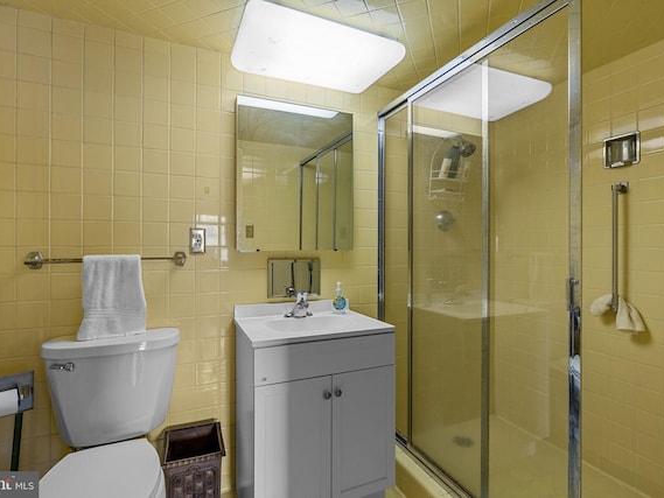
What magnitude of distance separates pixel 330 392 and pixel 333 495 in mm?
416

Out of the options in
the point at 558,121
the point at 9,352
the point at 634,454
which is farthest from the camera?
the point at 634,454

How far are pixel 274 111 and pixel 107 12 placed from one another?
762mm

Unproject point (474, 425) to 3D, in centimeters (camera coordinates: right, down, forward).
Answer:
(63, 78, 155)

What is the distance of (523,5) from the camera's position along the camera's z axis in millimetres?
1378

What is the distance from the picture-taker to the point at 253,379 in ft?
4.35

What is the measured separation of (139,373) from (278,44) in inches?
56.5

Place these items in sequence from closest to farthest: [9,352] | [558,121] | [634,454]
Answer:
1. [558,121]
2. [9,352]
3. [634,454]

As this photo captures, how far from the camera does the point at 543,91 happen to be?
1250 mm

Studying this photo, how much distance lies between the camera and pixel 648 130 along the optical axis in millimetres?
1642

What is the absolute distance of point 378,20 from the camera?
1458 mm

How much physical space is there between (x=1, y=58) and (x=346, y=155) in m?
1.52

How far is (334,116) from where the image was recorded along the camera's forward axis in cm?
192

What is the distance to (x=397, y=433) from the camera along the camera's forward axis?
6.64ft

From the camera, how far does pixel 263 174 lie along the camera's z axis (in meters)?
1.76

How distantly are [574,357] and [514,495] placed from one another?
67 centimetres

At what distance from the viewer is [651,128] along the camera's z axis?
1632 millimetres

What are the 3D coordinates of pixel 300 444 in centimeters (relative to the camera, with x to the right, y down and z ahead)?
(-12, 77, 137)

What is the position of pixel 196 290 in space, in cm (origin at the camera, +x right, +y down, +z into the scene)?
(-64, 20, 165)

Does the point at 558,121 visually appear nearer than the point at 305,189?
Yes

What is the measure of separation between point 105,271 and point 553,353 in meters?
1.72

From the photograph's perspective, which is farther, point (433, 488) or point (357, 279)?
point (357, 279)

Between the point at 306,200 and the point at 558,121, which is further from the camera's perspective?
the point at 306,200
